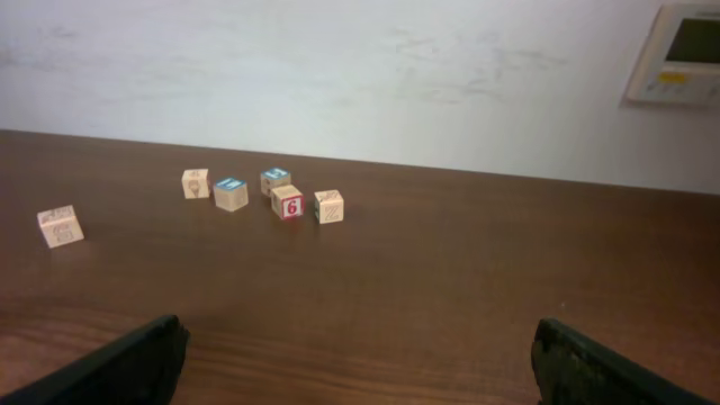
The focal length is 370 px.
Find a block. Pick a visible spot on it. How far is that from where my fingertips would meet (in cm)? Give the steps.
Where the fingertips would meet: at (355, 335), depth: about 9.5 cm
Block: at (59, 223), depth: about 37.7 cm
Forward = object depth - fingertip depth = 37.7 - 9.5 = 28.2 cm
Right of the fingertips: about -31.1 cm
Down from the fingertips: about -1.2 cm
Total distance = sqrt(forward^2 + right^2 + down^2) = sqrt(28.2^2 + (-31.1)^2 + (-1.2)^2) = 42.0 cm
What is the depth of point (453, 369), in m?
0.284
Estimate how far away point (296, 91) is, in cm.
59.1
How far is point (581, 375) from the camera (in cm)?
7.5
